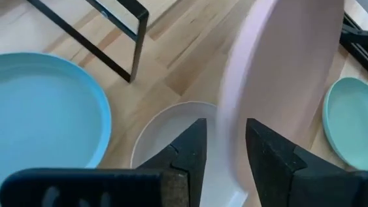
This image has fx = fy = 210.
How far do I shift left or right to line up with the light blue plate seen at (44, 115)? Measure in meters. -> 0.221 meters to the left
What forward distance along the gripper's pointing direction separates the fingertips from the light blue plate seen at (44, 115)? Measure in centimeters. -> 14.3 centimeters
